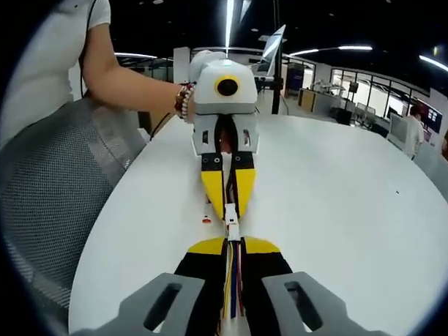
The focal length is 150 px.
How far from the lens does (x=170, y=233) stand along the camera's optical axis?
6.21 inches

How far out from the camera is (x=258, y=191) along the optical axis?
0.218 meters

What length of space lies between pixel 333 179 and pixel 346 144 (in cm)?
26.8

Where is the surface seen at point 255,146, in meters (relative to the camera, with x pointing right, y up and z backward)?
(0.035, 0.025, -0.174)

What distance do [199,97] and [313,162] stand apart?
258 millimetres

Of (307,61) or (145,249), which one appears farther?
(307,61)

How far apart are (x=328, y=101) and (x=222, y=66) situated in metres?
5.401

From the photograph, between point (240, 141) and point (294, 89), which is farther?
point (294, 89)

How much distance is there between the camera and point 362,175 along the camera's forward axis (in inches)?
9.73

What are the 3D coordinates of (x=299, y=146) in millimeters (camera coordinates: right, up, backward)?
(183, 53, -346)

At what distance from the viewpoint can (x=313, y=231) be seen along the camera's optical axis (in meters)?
0.154

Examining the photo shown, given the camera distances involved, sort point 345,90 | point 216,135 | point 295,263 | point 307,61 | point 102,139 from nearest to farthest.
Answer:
point 295,263 < point 216,135 < point 102,139 < point 345,90 < point 307,61

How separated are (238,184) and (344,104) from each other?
5.784 metres

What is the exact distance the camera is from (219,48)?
482.2cm

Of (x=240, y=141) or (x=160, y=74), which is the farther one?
(x=160, y=74)

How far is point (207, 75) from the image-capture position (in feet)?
0.495

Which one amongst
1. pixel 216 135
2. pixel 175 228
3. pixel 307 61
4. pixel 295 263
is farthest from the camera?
pixel 307 61

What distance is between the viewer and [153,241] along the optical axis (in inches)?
5.82

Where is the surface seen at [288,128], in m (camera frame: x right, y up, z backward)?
(0.213, 0.134, -0.469)

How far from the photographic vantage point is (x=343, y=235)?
0.464 ft

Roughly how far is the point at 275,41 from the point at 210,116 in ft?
1.860

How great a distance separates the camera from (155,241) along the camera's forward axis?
147 millimetres

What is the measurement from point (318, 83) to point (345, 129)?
5.358 m
